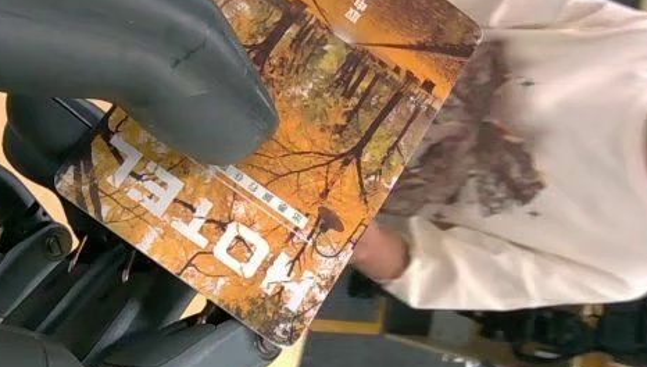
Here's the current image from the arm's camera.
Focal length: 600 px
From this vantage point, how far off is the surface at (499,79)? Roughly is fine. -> 34 inches
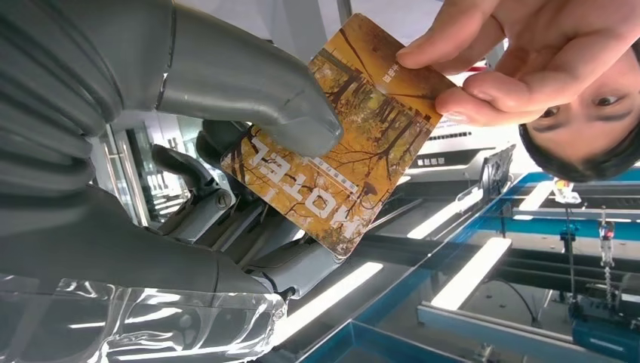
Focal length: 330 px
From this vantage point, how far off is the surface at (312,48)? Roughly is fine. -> 53 inches
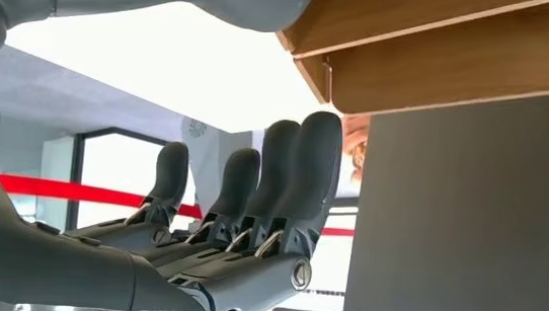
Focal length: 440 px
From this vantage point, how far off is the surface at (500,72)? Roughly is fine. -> 6 inches
